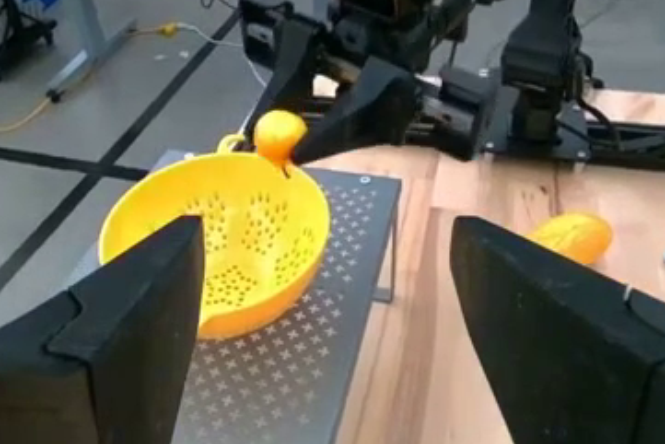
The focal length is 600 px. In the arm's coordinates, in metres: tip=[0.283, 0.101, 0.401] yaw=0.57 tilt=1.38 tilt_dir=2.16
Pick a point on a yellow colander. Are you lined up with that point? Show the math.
Yellow colander: pixel (262, 209)
Going straight down, the gripper lands: below the image
Gap right in the image ≈ -0.043 m
Gap up in the image ≈ 0.278 m
Image right, in the arm's axes = (cos(yaw), sin(yaw)) = (cos(0.57), sin(0.57)) = (0.842, 0.540)
Image up, in the arm's axes = (-sin(yaw), cos(yaw)) = (-0.540, 0.842)
Move = gap right × image right + gap up × image up = -0.043 × (0.842, 0.540) + 0.278 × (-0.540, 0.842) = (-0.186, 0.211) m
Target = tip + move = (0.283, 0.101) + (-0.186, 0.211) = (0.097, 0.312) m
Distance to move = √((-0.186)² + 0.211²) = 0.281 m
Lined up (within 0.02 m)? 0.281 ≥ 0.02, so no
